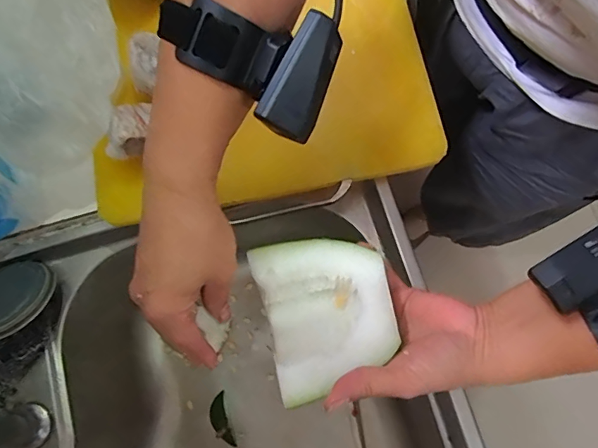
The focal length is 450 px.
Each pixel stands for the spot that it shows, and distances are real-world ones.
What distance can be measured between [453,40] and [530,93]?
0.306 feet

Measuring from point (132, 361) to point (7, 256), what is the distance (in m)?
0.190

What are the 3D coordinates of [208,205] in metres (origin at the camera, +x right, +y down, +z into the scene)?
(-0.056, -0.011, 0.278)

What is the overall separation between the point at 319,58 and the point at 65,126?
0.705 feet

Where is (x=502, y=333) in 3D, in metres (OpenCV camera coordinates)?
(0.137, 0.074, 0.300)

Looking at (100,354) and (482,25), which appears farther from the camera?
(100,354)

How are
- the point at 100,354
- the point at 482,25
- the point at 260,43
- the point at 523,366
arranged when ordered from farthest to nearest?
the point at 100,354
the point at 482,25
the point at 523,366
the point at 260,43

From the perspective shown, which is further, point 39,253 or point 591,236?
point 39,253

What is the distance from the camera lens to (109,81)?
1.199 ft

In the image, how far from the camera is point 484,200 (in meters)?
0.698

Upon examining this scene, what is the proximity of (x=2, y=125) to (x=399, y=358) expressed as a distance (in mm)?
331

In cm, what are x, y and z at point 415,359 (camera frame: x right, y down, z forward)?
(7.7, 8.9, 29.3)

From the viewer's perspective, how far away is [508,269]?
3.794 ft

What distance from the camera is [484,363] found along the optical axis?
0.972 ft

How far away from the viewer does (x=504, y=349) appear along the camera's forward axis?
0.971ft

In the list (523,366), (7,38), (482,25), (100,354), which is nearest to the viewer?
(523,366)

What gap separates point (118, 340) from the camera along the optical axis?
1.751ft

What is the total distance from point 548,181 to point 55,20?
520 millimetres

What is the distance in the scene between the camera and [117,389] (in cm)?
52.8

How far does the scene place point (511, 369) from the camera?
29.4 cm

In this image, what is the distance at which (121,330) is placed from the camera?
537mm

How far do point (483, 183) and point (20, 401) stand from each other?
0.620m
